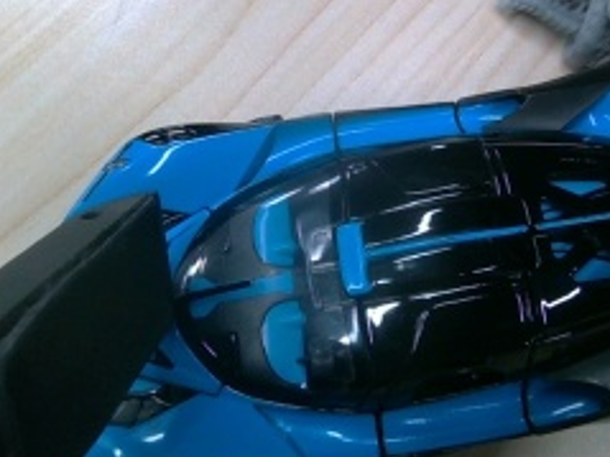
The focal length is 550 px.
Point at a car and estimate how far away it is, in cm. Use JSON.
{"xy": [440, 259], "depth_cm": 8.6}
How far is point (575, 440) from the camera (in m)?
0.110
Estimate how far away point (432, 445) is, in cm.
8.8
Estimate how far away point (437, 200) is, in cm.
9.0
